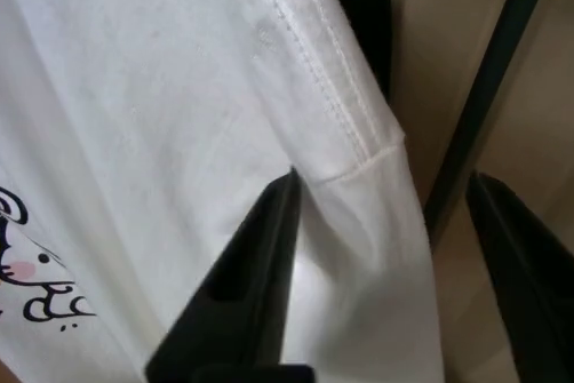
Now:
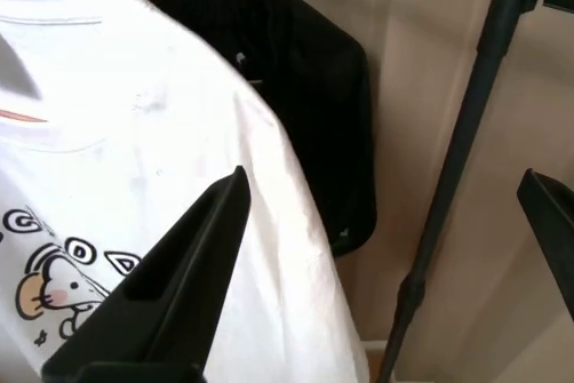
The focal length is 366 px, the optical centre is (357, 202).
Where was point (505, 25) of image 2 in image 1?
out of view
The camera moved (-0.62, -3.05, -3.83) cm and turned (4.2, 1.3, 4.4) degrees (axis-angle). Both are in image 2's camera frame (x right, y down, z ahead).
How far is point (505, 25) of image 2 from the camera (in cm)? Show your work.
In image 1: out of view, so can't triangulate
Estimated depth ≈ 24.6 cm
